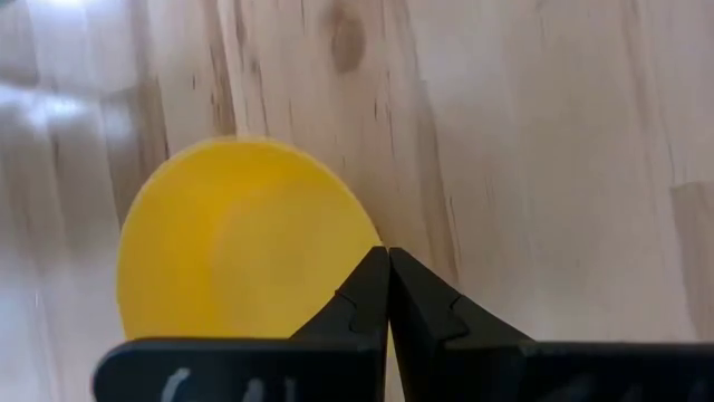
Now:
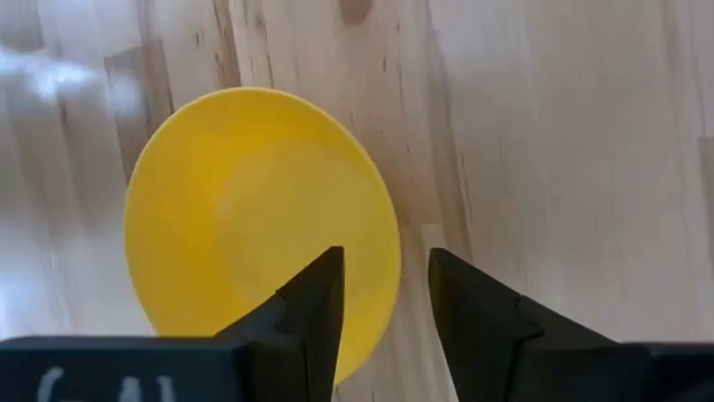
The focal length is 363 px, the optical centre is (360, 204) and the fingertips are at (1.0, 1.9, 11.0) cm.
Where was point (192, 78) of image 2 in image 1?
[187, 118]
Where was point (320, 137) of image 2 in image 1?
[313, 180]
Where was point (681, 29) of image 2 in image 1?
[649, 87]
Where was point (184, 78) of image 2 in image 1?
[179, 118]
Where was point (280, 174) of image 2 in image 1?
[273, 214]
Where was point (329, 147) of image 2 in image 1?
[322, 189]
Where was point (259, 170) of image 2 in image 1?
[252, 210]
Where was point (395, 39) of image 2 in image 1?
[385, 86]
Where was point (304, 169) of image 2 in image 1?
[296, 209]
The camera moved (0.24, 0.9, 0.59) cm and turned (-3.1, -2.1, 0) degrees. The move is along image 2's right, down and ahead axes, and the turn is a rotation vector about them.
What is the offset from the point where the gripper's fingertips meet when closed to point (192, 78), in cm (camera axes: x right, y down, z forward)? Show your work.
In image 1: (187, 118)
Lens distortion: small
Without the rotation = (187, 118) rotated by (3.1, 2.1, 0) degrees = (201, 99)
Shift in y = 99 - 78 = 21 px
Pixels from centre = 99 - 204 = -105 px
Depth = (focal length * move down - pixels from centre * move ahead) / shift = (363 * 0.9 - (-105) * 0.59) / 21 = (326.7 - (-61.95)) / 21 = 388.65 / 21 = 18.5 cm
Right of the camera = (x - centre x) * depth / focal length = (192 - 360) * 18.5 / 363 = -8.6 cm
Down from the camera = (y - centre y) * depth / focal length = (78 - 204) * 18.5 / 363 = -6.4 cm
Offset = (right, down, depth) - fingertips = (-8.6, -6.4, 18.5) - (1.0, 1.9, 11.0) = (-9.6, -8.3, 7.5) cm
Between the fingers? no
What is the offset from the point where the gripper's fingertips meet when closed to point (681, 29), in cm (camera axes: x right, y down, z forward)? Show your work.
In image 1: (649, 87)
Lens distortion: small
Without the rotation = (649, 87) rotated by (3.1, 2.1, 0) degrees = (677, 61)
Shift in y = 61 - 29 = 32 px
Pixels from centre = 61 - 204 = -143 px
Depth = (focal length * move down - pixels from centre * move ahead) / shift = (363 * 0.9 - (-143) * 0.59) / 32 = (326.7 - (-84.37)) / 32 = 411.07 / 32 = 12.8 cm
Right of the camera ~ 11.5 cm
Down from the camera ~ -6.2 cm
Offset = (right, down, depth) - fingertips = (11.5, -6.2, 12.8) - (1.0, 1.9, 11.0) = (10.5, -8.1, 1.8) cm
Between the fingers? no
